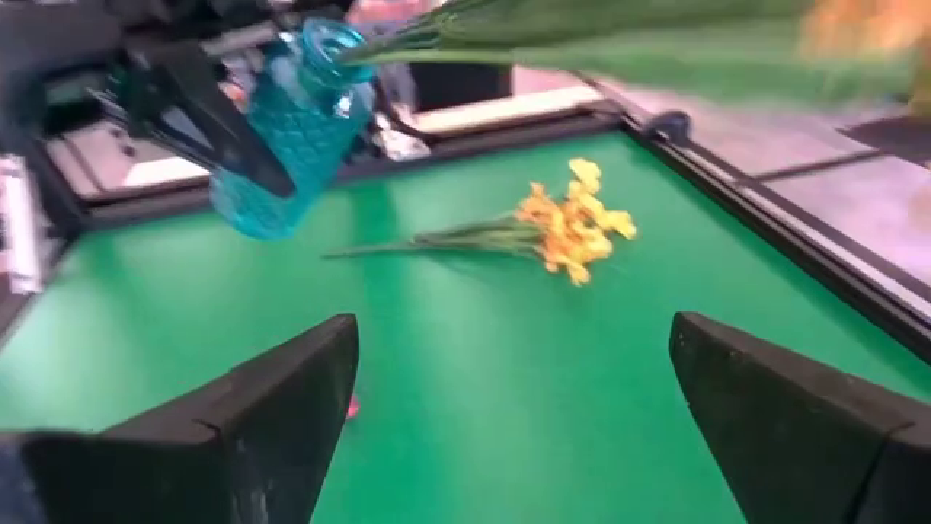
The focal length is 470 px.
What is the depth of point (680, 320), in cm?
10.5
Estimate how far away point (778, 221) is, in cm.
44.8
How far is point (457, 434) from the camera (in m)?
0.322
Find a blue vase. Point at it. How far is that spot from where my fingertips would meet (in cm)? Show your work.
Where the fingertips would meet: at (507, 340), depth ≈ 10.9 cm
Blue vase: at (312, 96), depth ≈ 21.3 cm
Forward = object depth - fingertip depth = 21.3 - 10.9 = 10.4 cm
Right of the fingertips ≈ -7.8 cm
Down from the fingertips ≈ -9.3 cm
Straight-line distance = √(forward² + right² + down²) = √(10.4² + (-7.8)² + (-9.3)²) = 16.0 cm
